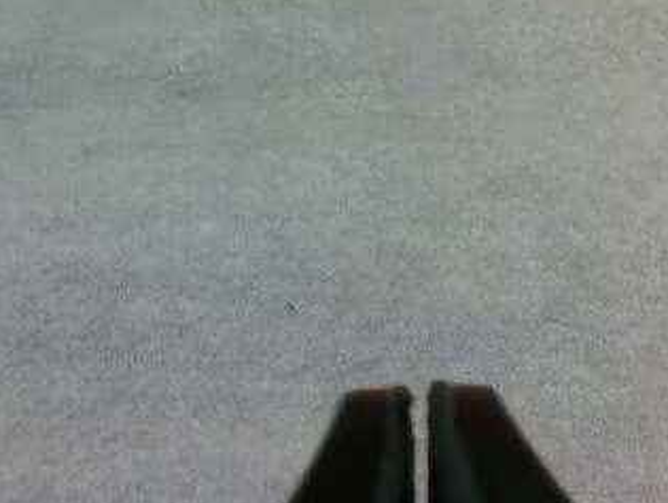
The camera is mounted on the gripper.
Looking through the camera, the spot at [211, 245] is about 20.4 inches away.
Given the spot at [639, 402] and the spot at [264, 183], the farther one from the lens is the spot at [264, 183].
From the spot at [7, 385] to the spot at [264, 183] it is 5.3 inches.
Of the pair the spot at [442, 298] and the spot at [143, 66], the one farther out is the spot at [143, 66].
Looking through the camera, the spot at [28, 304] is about 19.9 inches away.
